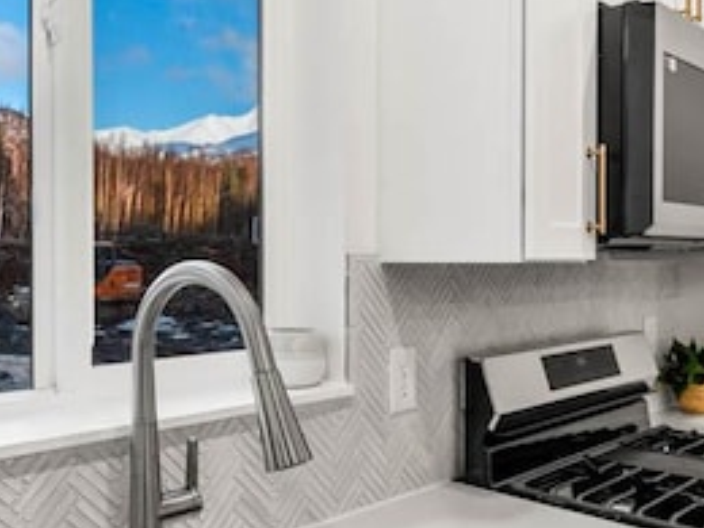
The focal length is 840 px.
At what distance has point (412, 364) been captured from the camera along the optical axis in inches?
63.6

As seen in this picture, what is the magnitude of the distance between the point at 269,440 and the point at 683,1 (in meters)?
1.40

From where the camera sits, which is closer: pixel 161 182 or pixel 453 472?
pixel 161 182

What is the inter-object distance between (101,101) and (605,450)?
141 centimetres

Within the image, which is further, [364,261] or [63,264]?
[364,261]

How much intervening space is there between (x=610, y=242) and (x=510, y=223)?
30cm

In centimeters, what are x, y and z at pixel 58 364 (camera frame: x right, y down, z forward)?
(-45, 15, 124)

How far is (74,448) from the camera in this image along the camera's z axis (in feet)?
3.51

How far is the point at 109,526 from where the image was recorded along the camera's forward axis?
3.66 feet

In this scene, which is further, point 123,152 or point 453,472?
point 453,472

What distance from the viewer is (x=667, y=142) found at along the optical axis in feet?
4.97

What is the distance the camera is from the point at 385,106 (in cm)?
154

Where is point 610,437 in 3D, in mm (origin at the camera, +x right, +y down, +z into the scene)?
(621, 420, 2086)

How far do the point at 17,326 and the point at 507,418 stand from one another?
0.99 metres

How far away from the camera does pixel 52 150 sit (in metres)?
1.23

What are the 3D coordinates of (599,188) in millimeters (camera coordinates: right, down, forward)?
(429, -134, 1496)

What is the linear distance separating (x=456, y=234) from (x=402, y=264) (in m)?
0.17

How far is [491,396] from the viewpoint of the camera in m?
1.70

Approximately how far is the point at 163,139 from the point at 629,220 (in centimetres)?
82

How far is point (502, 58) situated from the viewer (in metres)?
1.36

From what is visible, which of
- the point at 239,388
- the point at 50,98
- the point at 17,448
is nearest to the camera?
the point at 17,448

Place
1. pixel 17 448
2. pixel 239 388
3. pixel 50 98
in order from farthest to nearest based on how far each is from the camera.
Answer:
pixel 239 388 → pixel 50 98 → pixel 17 448

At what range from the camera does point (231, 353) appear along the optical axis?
4.98 ft
